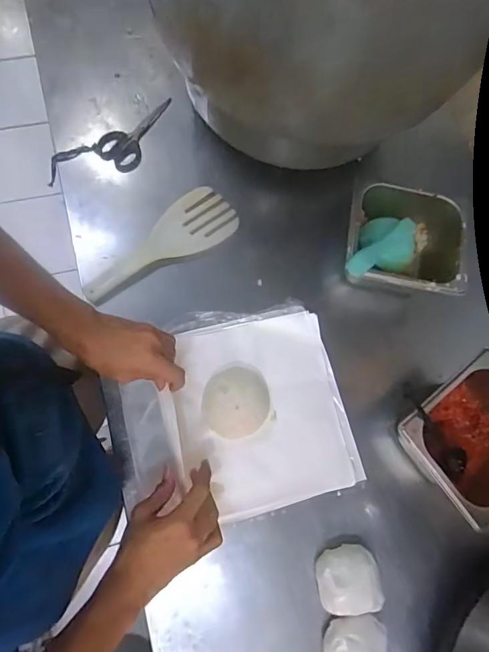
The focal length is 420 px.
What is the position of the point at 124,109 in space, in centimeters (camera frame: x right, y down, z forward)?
(-20.1, -36.3, 70.9)

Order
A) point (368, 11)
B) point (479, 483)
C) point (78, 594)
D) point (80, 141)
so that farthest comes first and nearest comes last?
point (80, 141), point (479, 483), point (78, 594), point (368, 11)

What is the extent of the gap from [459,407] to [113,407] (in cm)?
50.2

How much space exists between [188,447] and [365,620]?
1.008 ft

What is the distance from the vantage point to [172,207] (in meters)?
0.669

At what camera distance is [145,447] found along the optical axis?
58.6 centimetres

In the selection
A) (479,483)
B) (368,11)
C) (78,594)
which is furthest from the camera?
(479,483)

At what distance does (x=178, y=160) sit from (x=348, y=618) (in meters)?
0.708

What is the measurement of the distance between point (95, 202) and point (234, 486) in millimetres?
488

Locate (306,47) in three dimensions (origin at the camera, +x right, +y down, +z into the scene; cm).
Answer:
(6.0, -26.9, 40.9)

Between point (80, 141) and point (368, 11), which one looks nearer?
point (368, 11)

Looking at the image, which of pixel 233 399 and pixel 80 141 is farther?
pixel 80 141

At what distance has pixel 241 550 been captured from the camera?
2.097 ft

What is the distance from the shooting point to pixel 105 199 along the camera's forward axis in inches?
27.07

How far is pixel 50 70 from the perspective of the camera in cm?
70.3

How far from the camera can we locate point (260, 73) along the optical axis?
1.491 feet

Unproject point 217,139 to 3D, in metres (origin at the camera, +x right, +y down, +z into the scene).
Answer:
(-0.045, -0.310, 0.703)

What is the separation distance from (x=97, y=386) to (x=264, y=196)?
424mm

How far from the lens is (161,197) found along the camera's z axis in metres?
0.701

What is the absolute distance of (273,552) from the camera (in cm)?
63.2

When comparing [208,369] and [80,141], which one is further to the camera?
[80,141]

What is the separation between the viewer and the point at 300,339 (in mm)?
622

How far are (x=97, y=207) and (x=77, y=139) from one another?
0.367 ft
